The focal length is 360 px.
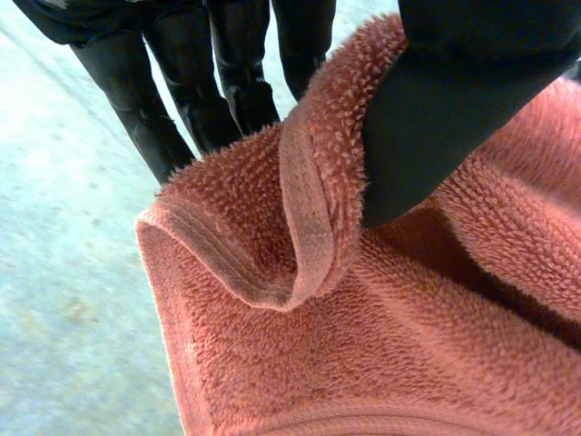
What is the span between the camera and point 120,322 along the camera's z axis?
57.6 cm

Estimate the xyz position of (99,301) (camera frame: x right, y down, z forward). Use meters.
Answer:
(-0.309, 0.129, 0.570)

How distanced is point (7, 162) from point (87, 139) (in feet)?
0.390

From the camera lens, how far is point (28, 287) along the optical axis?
539 millimetres

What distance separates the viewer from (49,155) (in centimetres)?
57.6

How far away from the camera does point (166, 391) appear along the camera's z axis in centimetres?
58.4

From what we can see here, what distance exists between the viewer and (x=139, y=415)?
1.854 ft

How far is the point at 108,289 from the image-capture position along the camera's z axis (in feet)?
1.895

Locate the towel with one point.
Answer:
(363,345)

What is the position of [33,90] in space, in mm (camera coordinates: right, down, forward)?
(-425, -215, 582)

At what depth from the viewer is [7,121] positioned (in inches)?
22.14

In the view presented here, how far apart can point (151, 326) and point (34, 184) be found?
293 mm

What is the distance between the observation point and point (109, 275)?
0.581m

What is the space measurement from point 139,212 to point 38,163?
0.560ft

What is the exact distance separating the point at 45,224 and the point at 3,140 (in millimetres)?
148
